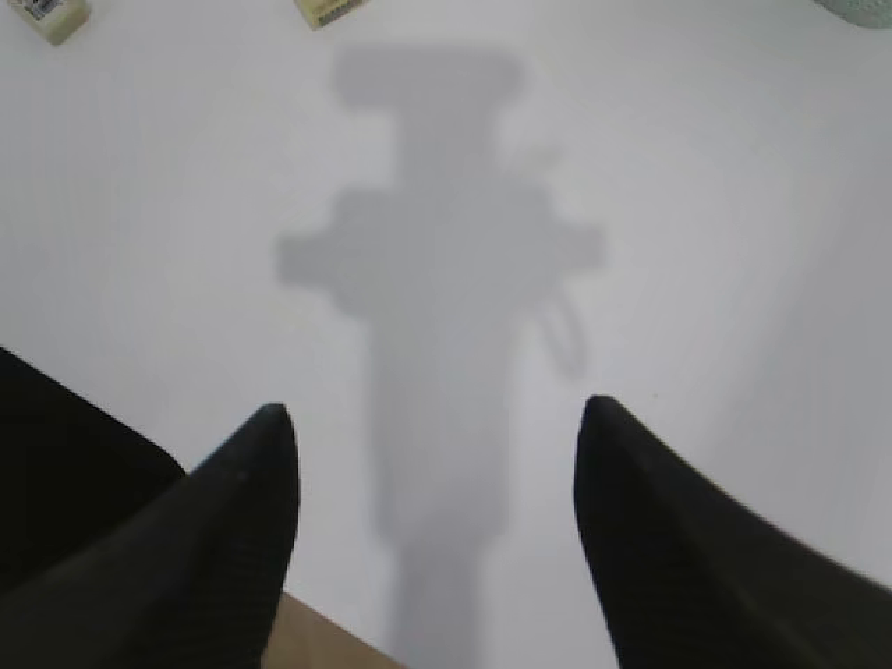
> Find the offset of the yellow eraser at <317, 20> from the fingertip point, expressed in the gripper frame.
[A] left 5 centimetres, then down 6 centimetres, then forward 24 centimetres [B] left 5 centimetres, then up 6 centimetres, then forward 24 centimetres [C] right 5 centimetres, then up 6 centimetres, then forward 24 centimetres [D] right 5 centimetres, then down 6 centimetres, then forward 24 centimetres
[B] left 5 centimetres, then up 6 centimetres, then forward 24 centimetres
